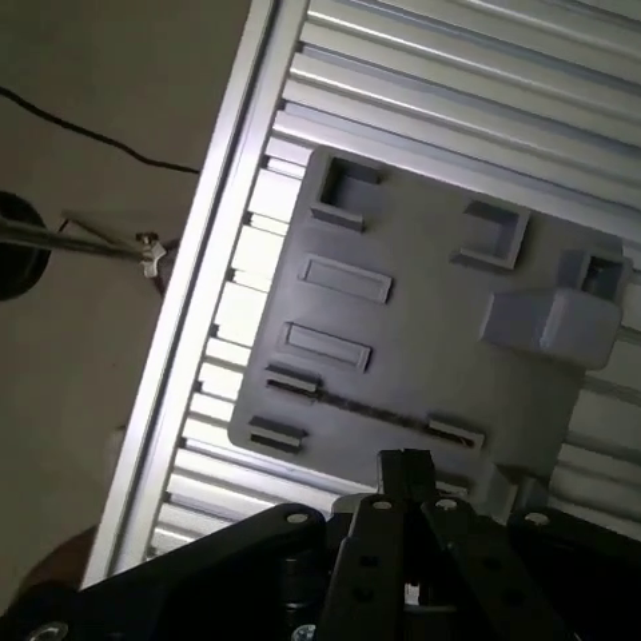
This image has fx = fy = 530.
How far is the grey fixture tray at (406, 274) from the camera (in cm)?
35.2
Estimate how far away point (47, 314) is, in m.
1.114
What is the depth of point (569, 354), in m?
0.214
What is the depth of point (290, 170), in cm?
35.4
